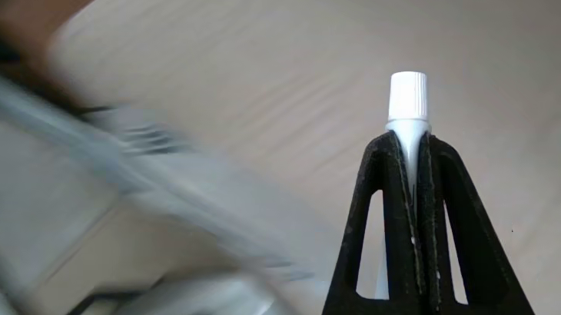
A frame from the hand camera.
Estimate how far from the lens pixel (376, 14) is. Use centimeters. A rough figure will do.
40 centimeters
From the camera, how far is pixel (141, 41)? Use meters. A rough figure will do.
0.43 meters
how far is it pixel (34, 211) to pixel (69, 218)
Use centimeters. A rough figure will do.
11 centimeters
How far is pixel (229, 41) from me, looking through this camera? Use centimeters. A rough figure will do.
42 centimeters
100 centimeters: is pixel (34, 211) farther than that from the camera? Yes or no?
yes
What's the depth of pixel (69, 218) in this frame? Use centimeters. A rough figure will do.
137 centimeters
